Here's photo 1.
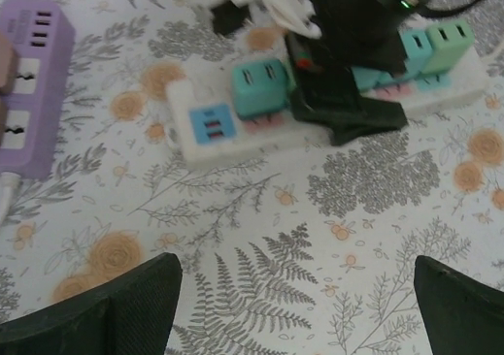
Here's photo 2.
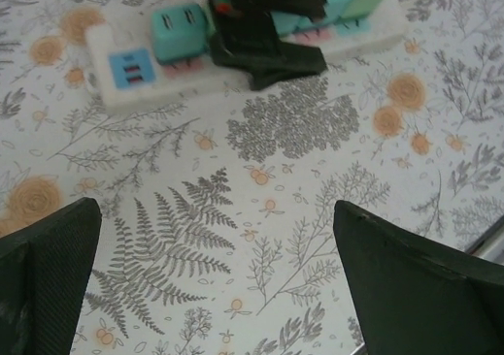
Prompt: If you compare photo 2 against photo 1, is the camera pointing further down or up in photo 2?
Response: Down.

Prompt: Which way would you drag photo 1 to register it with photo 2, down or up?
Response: Up.

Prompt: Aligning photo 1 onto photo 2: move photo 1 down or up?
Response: Up.

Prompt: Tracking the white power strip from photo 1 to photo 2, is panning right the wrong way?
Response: Yes.

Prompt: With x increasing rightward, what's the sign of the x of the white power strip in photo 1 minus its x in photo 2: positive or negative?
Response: Positive.

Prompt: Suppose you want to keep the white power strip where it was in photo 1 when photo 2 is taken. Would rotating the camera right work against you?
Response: Yes.

